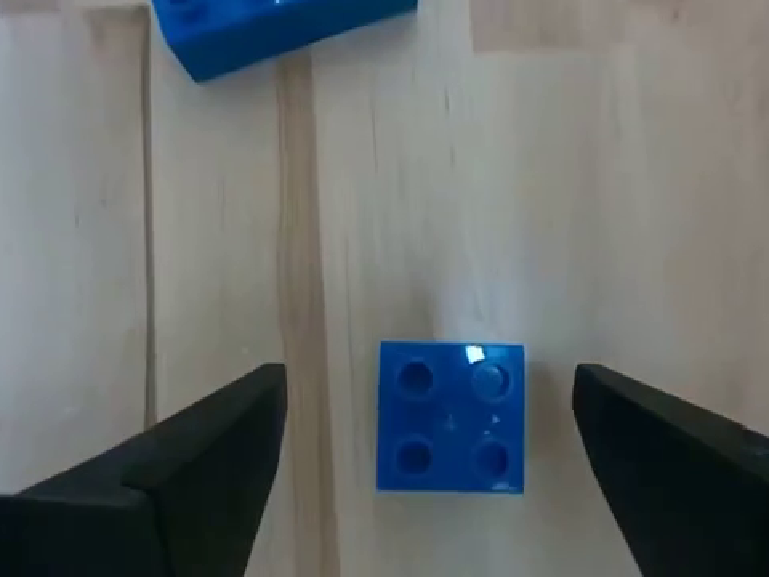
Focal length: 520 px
Determine how far the end effector tips are from the small blue block at pixel <450, 383>.

about 4 millimetres

